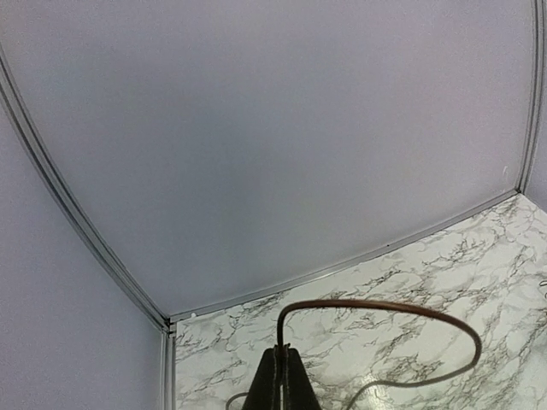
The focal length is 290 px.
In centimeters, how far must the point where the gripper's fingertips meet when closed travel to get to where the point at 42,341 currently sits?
45.9

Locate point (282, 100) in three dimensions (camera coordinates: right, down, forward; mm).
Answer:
(6, -192, 478)

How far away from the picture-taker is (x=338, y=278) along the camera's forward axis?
683 mm

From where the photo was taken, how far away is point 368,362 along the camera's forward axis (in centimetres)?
49.0

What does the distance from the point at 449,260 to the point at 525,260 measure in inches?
8.33

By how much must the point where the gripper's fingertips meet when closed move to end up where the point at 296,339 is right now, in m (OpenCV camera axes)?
(0.036, 0.223, 0.483)

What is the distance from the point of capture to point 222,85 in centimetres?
44.5

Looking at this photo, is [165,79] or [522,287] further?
[522,287]

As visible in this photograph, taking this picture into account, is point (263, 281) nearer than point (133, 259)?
No

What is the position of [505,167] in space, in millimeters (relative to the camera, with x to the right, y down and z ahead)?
(685, -129, 680)

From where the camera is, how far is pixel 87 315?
17.84 inches

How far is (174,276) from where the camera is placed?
2.121 feet

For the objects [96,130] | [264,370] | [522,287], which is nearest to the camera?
[264,370]

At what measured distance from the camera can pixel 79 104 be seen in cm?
39.9

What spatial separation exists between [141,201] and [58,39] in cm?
34.9

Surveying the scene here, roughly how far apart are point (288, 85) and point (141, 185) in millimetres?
329

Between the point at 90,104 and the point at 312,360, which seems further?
the point at 312,360

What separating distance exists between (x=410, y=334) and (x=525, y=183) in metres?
0.677

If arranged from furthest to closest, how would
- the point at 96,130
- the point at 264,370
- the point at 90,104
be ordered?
the point at 96,130 > the point at 90,104 > the point at 264,370

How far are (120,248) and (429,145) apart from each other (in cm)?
73.4

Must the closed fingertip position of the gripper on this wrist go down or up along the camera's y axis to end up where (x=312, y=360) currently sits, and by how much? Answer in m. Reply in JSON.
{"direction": "down", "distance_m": 0.250}

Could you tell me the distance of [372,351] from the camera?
1.660ft

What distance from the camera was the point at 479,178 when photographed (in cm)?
67.6

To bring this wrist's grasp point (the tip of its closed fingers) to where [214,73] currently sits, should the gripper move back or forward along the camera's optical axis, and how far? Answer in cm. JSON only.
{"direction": "forward", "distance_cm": 33.7}

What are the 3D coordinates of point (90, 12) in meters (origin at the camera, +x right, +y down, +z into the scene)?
(-0.305, -0.321, 0.321)

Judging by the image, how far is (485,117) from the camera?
57.1cm

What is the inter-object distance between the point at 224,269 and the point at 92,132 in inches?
16.40
